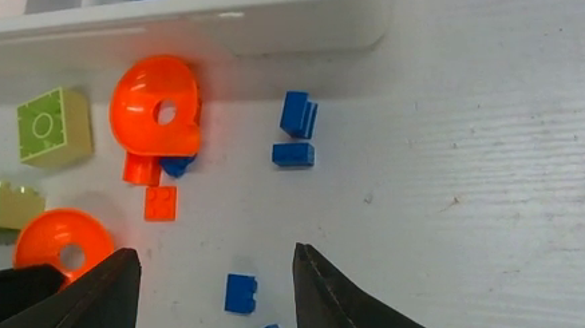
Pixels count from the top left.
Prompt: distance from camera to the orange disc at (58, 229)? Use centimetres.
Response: 26.5 centimeters

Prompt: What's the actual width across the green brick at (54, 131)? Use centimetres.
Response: 3.6 centimeters

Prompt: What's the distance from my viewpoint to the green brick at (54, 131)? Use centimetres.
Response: 26.4 centimeters

